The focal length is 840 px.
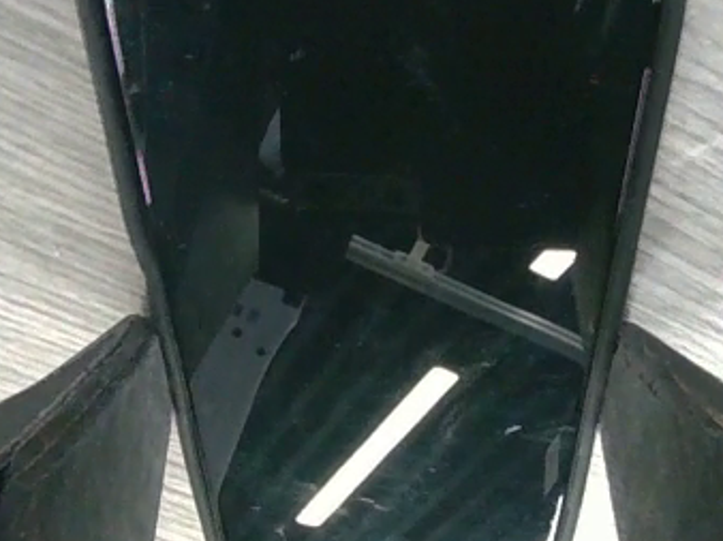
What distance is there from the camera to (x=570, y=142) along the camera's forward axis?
0.372ft

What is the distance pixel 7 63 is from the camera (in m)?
0.122

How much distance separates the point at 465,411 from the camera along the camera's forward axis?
14.7cm

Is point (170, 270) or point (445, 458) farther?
point (445, 458)

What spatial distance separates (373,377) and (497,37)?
0.063 m

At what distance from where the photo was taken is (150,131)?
11.6cm

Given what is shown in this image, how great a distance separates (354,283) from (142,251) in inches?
1.30

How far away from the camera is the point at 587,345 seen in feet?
0.447

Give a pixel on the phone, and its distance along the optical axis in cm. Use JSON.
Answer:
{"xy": [383, 144], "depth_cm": 11.5}

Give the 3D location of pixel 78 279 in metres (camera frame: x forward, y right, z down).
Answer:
(0.149, -0.049, 0.001)

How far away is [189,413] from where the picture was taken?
5.95 inches

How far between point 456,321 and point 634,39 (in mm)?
52

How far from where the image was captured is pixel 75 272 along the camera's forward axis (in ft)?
0.484

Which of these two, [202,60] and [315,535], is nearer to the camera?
[202,60]

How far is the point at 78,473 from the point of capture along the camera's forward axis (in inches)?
3.92

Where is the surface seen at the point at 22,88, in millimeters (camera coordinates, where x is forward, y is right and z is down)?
(125, -50, -27)

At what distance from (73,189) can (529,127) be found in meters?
0.073
